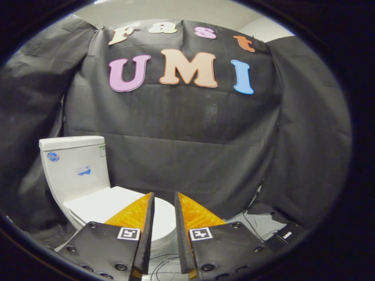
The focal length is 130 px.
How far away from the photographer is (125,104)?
25.73 inches

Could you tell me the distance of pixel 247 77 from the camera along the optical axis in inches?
26.74

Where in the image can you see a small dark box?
(285,236)

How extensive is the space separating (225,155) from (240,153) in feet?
0.333

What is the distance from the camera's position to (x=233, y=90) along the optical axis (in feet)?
2.263

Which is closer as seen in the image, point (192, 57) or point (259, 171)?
point (192, 57)

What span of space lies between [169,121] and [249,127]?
49.2 centimetres

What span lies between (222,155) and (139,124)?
0.527 meters

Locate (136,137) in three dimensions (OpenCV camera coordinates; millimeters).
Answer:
(-284, -23, 682)

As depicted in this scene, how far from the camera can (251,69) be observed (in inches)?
26.65

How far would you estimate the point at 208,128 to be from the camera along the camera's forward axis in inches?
28.11

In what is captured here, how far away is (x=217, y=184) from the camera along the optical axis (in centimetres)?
75.2

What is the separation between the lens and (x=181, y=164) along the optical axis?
2.386ft

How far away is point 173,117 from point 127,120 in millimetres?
266

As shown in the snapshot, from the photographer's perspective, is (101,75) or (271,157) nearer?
(101,75)

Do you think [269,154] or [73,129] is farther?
[269,154]

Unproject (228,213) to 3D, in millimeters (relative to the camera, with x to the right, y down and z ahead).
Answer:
(347, 630, 795)

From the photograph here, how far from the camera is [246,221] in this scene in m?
0.716
